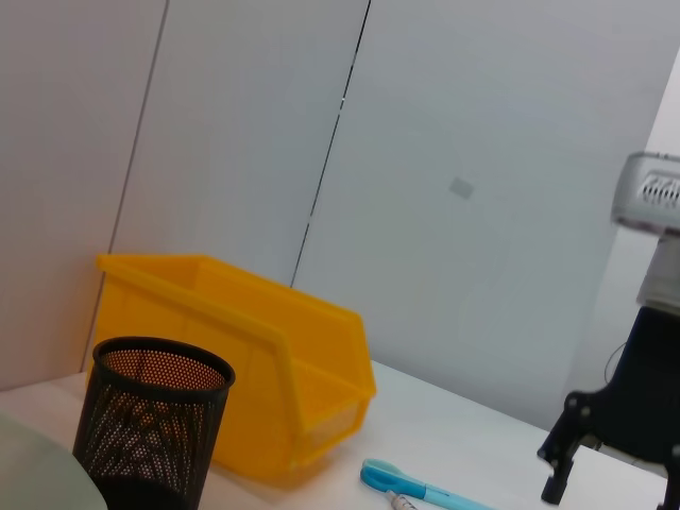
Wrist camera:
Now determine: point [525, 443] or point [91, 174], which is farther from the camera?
Point [525, 443]
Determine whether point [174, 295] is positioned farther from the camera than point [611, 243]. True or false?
False
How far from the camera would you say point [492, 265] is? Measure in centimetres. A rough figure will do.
88cm
